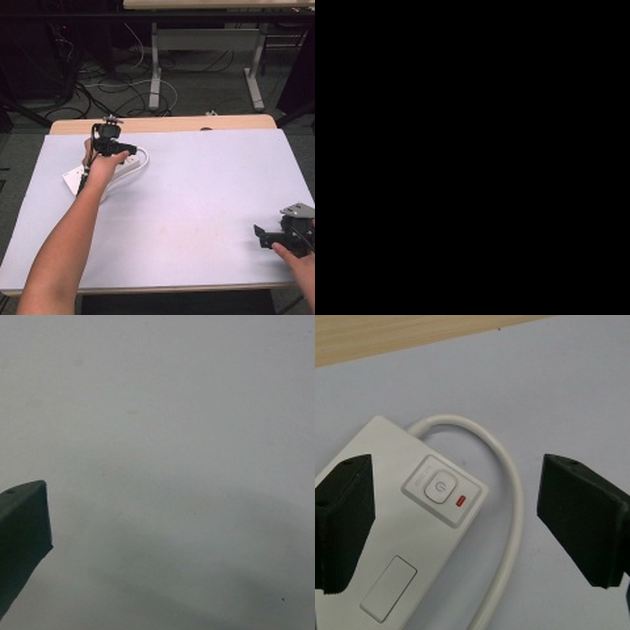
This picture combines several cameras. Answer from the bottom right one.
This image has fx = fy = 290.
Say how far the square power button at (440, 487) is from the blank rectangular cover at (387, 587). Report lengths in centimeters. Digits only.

5.8

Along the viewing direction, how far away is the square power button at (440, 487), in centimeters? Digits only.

16.0

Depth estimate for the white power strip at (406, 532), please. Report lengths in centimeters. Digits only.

15.2

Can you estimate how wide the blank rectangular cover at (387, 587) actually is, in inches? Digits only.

0.5

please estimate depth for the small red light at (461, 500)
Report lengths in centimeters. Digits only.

15.9

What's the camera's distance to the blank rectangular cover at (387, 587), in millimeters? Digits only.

139

